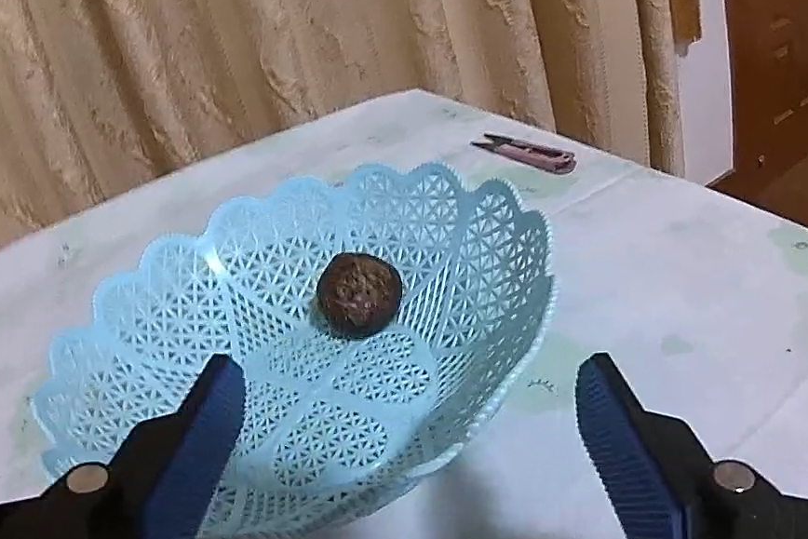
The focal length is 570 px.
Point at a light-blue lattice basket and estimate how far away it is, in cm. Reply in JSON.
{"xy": [346, 424], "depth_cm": 21.4}
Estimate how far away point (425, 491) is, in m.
0.180
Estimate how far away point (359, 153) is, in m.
0.473
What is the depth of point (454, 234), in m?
0.262
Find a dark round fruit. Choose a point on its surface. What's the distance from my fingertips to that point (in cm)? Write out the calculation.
Where the fingertips would meet: pixel (409, 375), depth ≈ 12.9 cm
Dark round fruit: pixel (356, 289), depth ≈ 25.8 cm
Forward = object depth - fingertip depth = 25.8 - 12.9 = 12.9 cm
Right of the fingertips ≈ -2.3 cm
Down from the fingertips ≈ -0.4 cm
Total distance = √(forward² + right² + down²) = √(12.9² + (-2.3)² + (-0.4)²) = 13.1 cm
